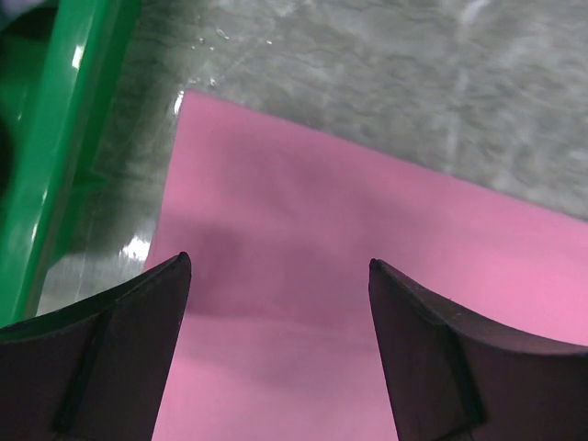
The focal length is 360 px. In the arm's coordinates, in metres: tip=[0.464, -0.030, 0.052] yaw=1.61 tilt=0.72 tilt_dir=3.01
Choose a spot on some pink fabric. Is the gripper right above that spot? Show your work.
Pink fabric: pixel (280, 209)
Going straight down, the gripper lands at: (271, 245)
Gap right in the picture ~ 0.005 m
Gap up in the picture ~ 0.019 m
Picture right, in the arm's axes = (cos(yaw), sin(yaw)) = (cos(1.61), sin(1.61)) = (-0.039, 0.999)
Picture up, in the arm's axes = (-sin(yaw), cos(yaw)) = (-0.999, -0.039)
Move = gap right * picture right + gap up * picture up = 0.005 * (-0.039, 0.999) + 0.019 * (-0.999, -0.039) = (-0.019, 0.004) m
Target = tip + move = (0.464, -0.030) + (-0.019, 0.004) = (0.445, -0.026) m
Length of the move = sqrt((-0.019)**2 + 0.004**2) = 0.019 m
Lined up (within 0.02 m)? 0.019 < 0.02, so yes
